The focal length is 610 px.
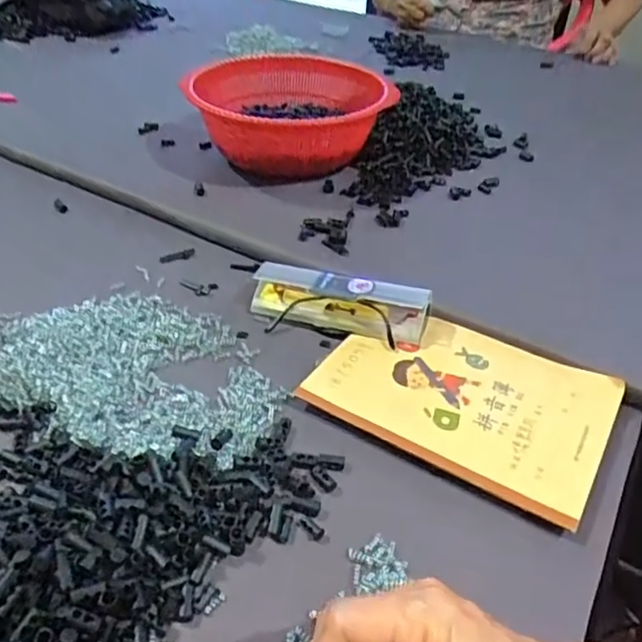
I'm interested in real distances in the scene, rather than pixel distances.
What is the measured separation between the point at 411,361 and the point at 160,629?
0.26 metres

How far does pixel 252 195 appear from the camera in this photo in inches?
26.95

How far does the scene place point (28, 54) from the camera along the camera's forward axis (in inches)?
45.89

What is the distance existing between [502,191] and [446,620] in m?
0.58

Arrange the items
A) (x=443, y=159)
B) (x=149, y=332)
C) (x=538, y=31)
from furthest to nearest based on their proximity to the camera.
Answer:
(x=538, y=31) → (x=443, y=159) → (x=149, y=332)

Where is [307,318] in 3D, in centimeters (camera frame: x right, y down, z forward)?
(-1.2, -0.2, 53.9)

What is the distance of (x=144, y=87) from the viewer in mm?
1211

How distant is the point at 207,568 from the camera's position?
0.36m

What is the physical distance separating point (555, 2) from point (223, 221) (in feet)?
3.60

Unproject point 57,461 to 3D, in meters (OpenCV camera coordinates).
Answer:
(-0.175, 0.093, 0.406)

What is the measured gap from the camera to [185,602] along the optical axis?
1.110ft

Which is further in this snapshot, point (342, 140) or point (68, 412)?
point (342, 140)

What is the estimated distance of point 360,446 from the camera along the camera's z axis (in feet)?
1.45

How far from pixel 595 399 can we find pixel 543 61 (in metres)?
0.89

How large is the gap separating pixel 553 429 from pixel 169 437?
0.891ft

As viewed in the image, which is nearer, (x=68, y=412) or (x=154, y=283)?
(x=68, y=412)

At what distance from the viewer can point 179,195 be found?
699 mm

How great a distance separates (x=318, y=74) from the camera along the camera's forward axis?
79.3cm

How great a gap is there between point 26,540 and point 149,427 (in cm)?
11.0

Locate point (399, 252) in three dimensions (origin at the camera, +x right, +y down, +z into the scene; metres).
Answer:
(0.087, -0.077, 0.682)

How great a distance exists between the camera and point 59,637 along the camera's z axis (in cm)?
31.4

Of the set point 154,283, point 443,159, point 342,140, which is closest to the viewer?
point 154,283
